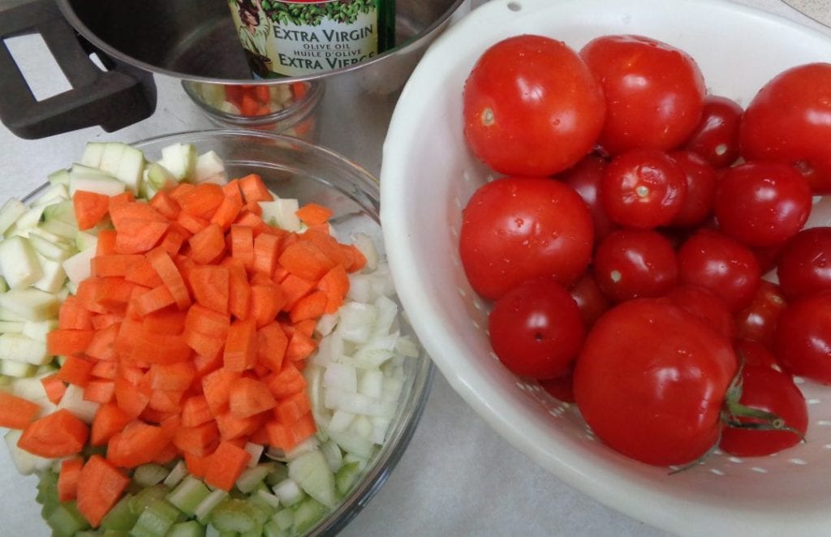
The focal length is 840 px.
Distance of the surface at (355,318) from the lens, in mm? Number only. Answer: 479
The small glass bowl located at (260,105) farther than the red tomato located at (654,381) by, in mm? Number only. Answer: 155
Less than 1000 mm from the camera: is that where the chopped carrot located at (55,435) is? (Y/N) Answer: Y
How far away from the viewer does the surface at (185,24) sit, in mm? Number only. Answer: 637
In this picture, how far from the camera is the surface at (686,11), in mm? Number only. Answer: 449
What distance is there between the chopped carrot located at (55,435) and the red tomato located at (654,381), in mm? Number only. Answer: 305
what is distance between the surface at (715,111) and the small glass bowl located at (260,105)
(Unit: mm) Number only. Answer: 256
